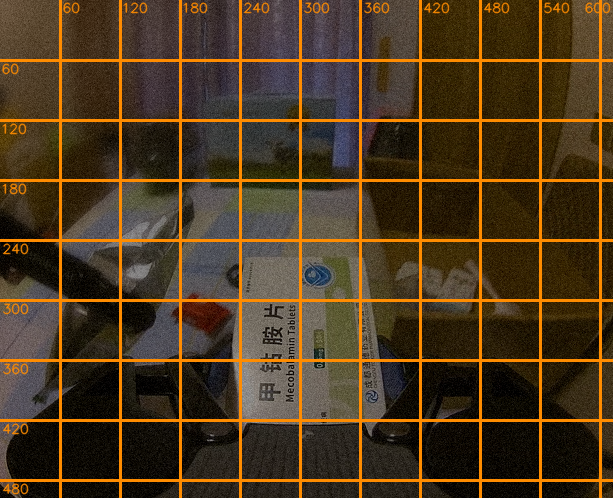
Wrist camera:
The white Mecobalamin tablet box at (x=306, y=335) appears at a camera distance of 5.0 inches.
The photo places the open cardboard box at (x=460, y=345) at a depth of 7.4 inches.
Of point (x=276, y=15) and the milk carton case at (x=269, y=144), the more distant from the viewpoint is point (x=276, y=15).
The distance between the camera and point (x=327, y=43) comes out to 49.0 inches.
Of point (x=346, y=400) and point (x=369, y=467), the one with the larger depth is point (x=346, y=400).
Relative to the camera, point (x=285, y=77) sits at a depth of 53.7 inches.
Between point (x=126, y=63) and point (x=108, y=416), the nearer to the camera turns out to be point (x=108, y=416).
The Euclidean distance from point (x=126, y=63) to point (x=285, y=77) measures 36.5 inches.
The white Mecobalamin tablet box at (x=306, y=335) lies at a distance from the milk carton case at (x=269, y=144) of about 21.5 inches.
